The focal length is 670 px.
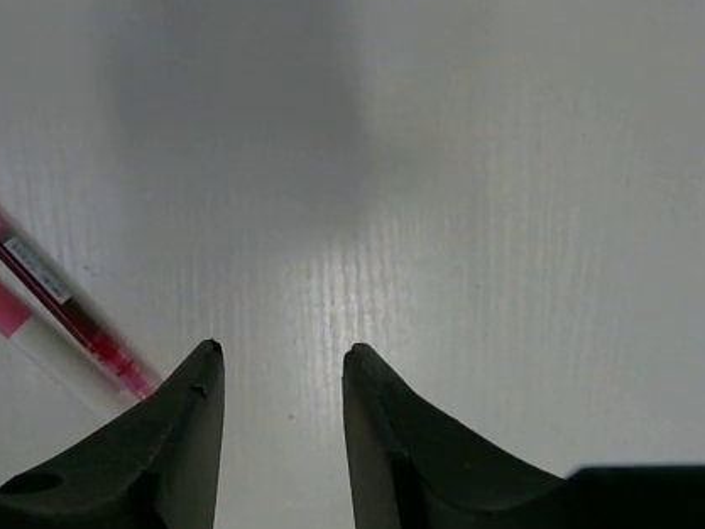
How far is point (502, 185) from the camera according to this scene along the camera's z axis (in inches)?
9.63

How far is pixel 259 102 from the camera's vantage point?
0.229 metres

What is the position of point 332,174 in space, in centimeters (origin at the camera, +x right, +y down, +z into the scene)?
(-0.8, -3.2, 23.8)

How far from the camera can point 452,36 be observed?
229mm

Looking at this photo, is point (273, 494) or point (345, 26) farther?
point (273, 494)

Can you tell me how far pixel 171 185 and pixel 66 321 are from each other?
65mm

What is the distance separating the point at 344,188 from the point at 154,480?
0.567 ft

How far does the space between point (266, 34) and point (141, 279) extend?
0.099 metres

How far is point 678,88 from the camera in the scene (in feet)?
0.790

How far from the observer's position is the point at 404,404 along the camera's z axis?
10.8 cm

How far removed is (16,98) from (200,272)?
3.48 inches

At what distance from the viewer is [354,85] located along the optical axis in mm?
230

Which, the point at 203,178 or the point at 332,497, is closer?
the point at 203,178

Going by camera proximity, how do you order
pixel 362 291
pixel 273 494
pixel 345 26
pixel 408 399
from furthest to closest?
1. pixel 273 494
2. pixel 362 291
3. pixel 345 26
4. pixel 408 399

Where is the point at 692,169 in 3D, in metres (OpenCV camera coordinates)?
(0.122, -0.034, 0.249)

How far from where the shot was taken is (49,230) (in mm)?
234

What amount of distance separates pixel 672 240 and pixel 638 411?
0.070 meters

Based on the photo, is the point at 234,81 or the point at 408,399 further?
the point at 234,81

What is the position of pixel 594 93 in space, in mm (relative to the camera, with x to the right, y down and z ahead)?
(84, -60, 239)

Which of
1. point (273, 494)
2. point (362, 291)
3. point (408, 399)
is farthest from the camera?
point (273, 494)

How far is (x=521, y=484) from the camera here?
76 mm

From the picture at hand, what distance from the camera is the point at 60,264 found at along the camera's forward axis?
238 mm

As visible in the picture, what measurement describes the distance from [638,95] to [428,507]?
21.2cm
